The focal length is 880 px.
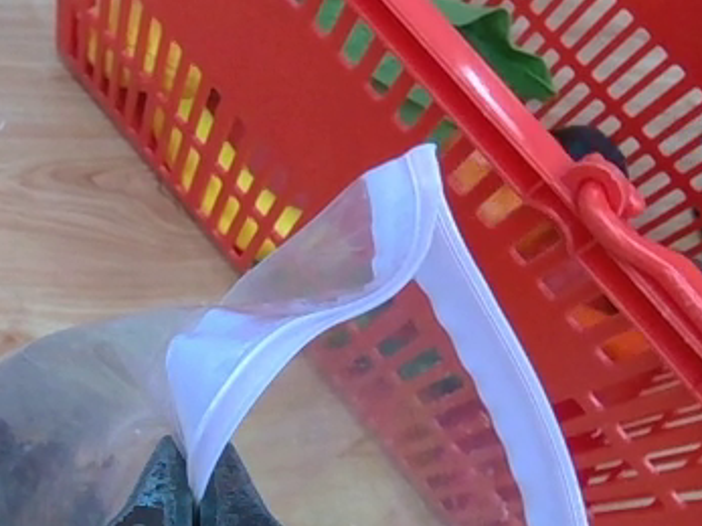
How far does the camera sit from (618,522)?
0.369m

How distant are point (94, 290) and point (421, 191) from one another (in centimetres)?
30.8

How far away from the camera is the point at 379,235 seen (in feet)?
0.592

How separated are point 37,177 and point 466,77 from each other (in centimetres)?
27.5

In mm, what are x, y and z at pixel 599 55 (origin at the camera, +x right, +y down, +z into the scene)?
(147, -124, 577)

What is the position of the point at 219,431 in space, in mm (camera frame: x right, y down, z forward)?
(-19, 24, 123)

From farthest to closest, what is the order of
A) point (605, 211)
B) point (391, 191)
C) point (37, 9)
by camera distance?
point (37, 9), point (605, 211), point (391, 191)

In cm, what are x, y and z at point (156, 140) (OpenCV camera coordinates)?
(-10.7, -6.7, 47.6)

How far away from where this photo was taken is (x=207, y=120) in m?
0.428

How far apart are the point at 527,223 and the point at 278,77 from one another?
4.83 inches

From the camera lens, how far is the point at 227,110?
40.3cm

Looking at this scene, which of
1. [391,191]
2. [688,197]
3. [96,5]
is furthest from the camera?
[688,197]

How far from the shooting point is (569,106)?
2.020 ft

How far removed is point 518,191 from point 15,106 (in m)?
0.313

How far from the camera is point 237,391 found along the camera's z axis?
128 mm

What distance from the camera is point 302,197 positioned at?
1.303ft

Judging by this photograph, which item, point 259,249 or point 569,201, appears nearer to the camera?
point 569,201

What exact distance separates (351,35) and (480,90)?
79 millimetres

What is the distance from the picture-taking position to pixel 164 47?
0.412 metres

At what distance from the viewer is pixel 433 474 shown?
1.523 ft

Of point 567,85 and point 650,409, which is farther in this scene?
point 567,85

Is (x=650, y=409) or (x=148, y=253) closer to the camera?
(x=650, y=409)

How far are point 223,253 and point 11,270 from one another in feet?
0.383
